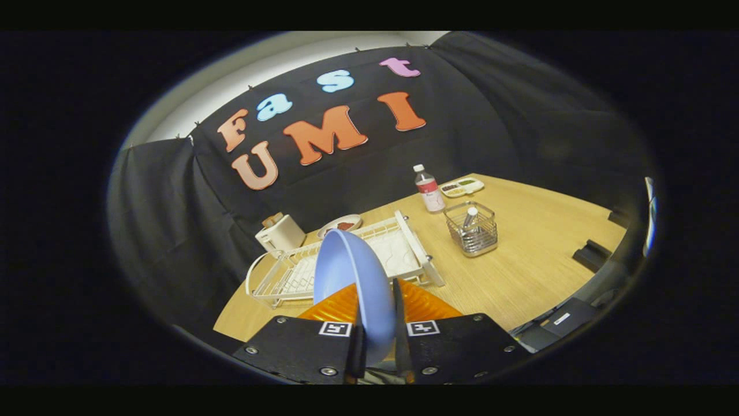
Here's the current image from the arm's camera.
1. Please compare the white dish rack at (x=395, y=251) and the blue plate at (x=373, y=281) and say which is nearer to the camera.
The blue plate.
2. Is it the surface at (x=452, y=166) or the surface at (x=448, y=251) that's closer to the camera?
The surface at (x=448, y=251).
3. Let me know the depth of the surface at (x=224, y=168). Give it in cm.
78.0 cm.
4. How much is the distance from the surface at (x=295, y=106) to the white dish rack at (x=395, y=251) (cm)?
83.3 cm.
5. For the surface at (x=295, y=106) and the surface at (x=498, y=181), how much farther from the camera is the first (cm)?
9.3 cm.
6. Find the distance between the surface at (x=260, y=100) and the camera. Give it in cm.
65.3 cm.
